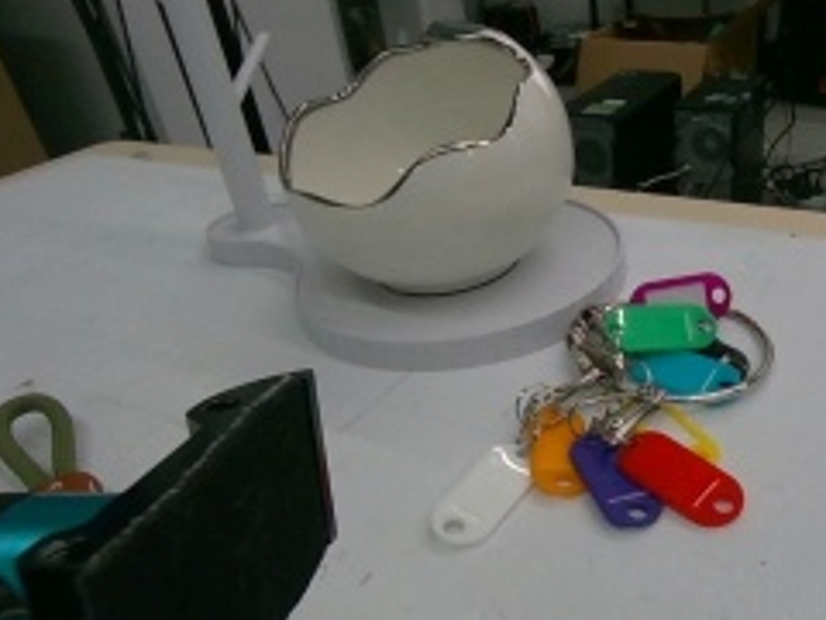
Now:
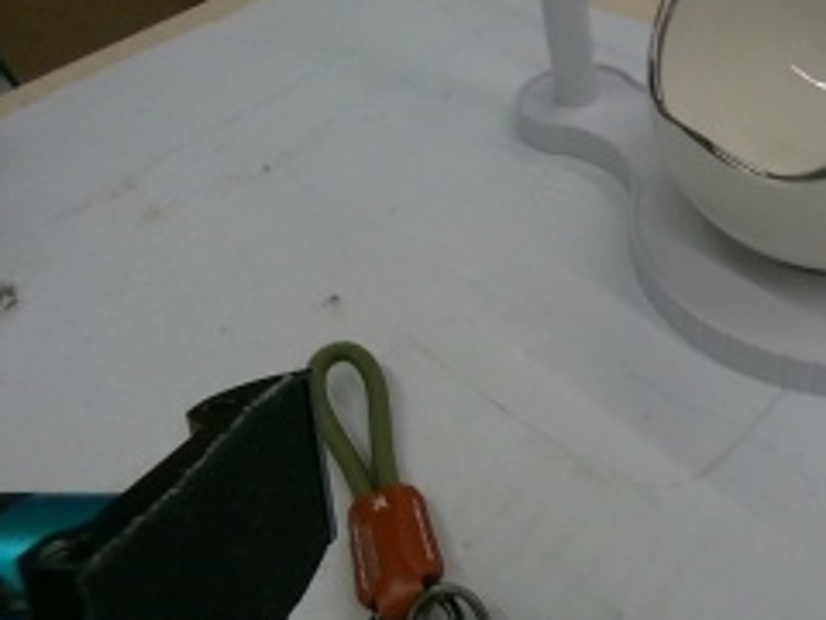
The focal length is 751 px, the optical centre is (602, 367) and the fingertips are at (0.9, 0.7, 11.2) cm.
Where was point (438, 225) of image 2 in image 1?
[133, 323]
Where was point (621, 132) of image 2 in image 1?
[291, 239]
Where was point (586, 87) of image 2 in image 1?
[263, 217]
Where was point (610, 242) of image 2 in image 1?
[283, 312]
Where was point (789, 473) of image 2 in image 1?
[407, 416]
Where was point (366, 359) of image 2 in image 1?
[54, 406]
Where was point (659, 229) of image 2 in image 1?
[317, 291]
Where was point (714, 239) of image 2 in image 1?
[358, 287]
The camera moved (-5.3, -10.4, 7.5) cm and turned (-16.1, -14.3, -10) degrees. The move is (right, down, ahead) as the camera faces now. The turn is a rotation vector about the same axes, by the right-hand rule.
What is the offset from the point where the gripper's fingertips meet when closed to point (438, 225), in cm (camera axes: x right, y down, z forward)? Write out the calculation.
Same point in image 1: (133, 323)
Lens distortion: small
With the camera's turn undone = (133, 323) rotated by (16.1, 14.3, 10) degrees = (372, 56)
Disparity in y = 56 − 225 = -169 px
Pixels from centre = 56 − 367 = -311 px
Depth = (focal length × move down − pixels from centre × move ahead) ÷ disparity = (751 × (-10.4) − (-311) × 7.5) ÷ (-169) = (-7810.4 − (-2332.5)) ÷ (-169) = -5477.9 ÷ (-169) = 32.4 cm
Right of the camera = (x − centre x) × depth ÷ focal length = (438 − 602) × 32.4 ÷ 751 = -7.1 cm
Down from the camera = (y − centre y) × depth ÷ focal length = (225 − 367) × 32.4 ÷ 751 = -6.1 cm
From the fingertips = (right, down, depth) − fingertips = (-7.1, -6.1, 32.4) − (0.9, 0.7, 11.2) = (-8.0, -6.8, 21.2) cm
Is that point where the fingertips would close? no
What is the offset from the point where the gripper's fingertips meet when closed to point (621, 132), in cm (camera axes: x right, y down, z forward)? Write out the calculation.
Same point in image 1: (291, 239)
Lens distortion: small
With the camera's turn undone = (291, 239) rotated by (16.1, 14.3, 10) degrees = (520, -18)
Disparity in y = -18 − 132 = -150 px
Pixels from centre = -18 − 367 = -385 px
Depth = (focal length × move down − pixels from centre × move ahead) ÷ disparity = (751 × (-10.4) − (-385) × 7.5) ÷ (-150) = (-7810.4 − (-2887.5)) ÷ (-150) = -4922.9 ÷ (-150) = 32.8 cm
Right of the camera = (x − centre x) × depth ÷ focal length = (621 − 602) × 32.8 ÷ 751 = 0.8 cm
Down from the camera = (y − centre y) × depth ÷ focal length = (132 − 367) × 32.8 ÷ 751 = -10.3 cm
From the fingertips = (right, down, depth) − fingertips = (0.8, -10.3, 32.8) − (0.9, 0.7, 11.2) = (-0.1, -11.0, 21.6) cm
Is that point where the fingertips would close? no
